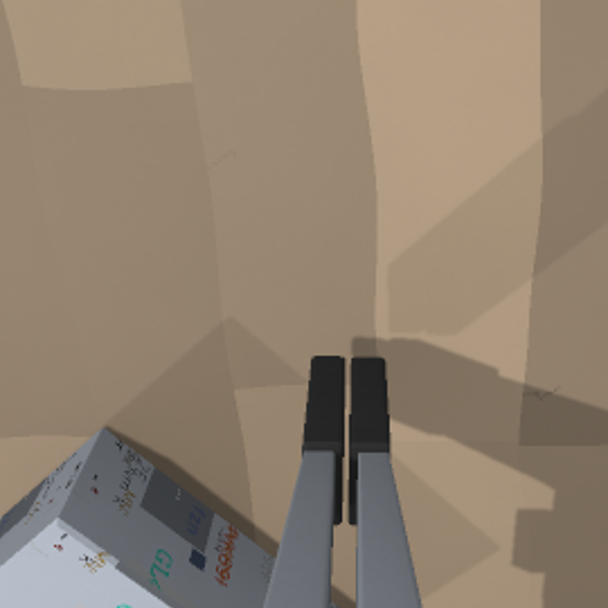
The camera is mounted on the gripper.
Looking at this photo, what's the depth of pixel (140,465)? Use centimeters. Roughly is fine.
16
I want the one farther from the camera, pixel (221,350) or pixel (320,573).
pixel (221,350)
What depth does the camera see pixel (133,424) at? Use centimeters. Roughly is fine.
16
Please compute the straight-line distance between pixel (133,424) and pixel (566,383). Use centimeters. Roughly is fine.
8
